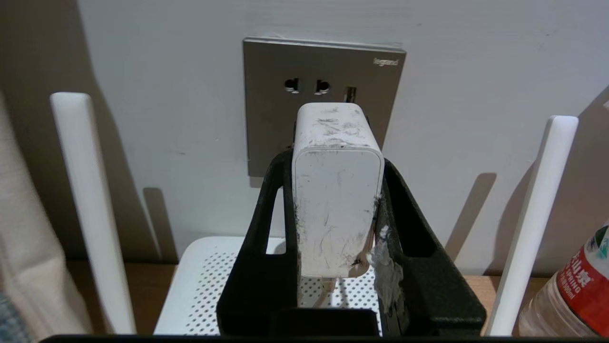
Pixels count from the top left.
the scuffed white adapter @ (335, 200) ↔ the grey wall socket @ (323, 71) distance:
9.2 cm
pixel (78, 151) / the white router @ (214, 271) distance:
13.3 cm
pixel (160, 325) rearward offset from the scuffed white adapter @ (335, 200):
9.1 cm
